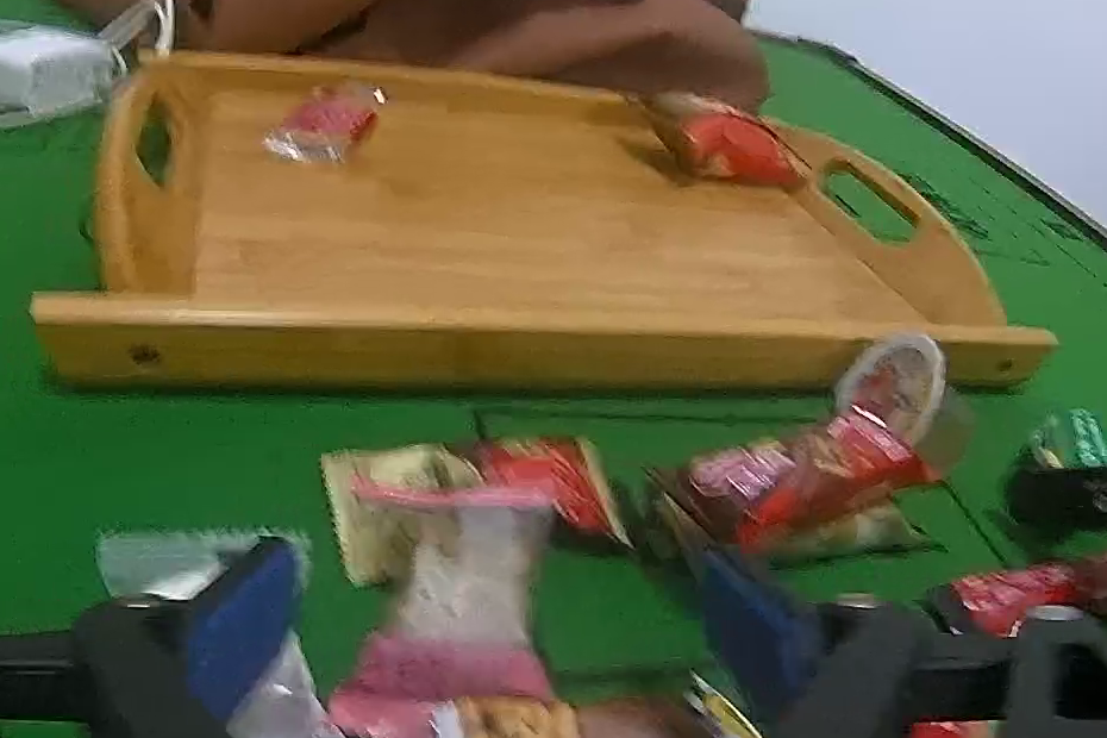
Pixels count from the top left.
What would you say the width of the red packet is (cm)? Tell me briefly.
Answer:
3.9 cm, roughly.
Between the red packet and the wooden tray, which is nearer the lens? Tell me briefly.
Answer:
The wooden tray is nearer.
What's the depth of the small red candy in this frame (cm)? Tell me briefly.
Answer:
About 38.6 cm from the camera.
